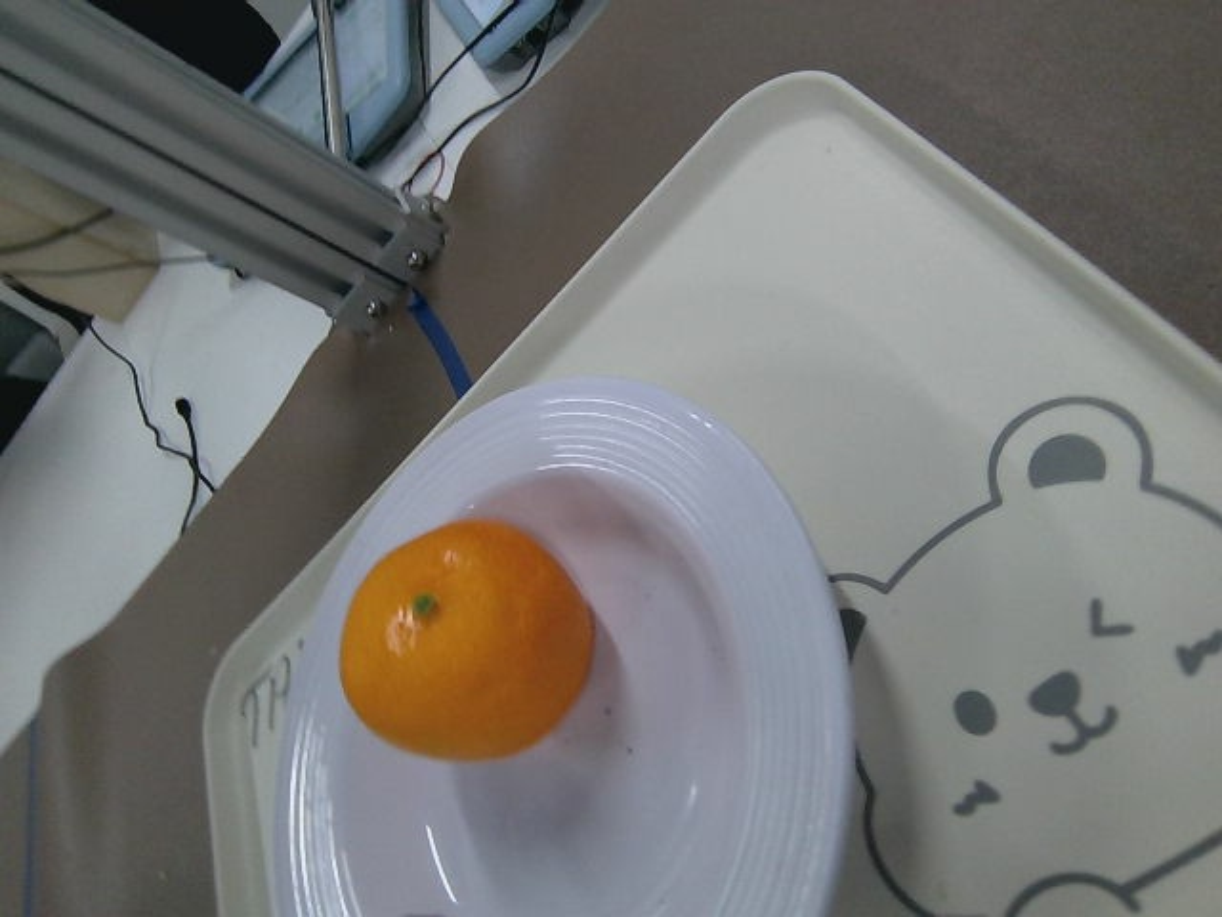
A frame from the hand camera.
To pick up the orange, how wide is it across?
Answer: 6.8 cm
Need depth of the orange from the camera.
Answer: 22.2 cm
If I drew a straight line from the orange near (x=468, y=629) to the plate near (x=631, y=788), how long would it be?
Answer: 7.4 cm
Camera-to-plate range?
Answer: 25.5 cm
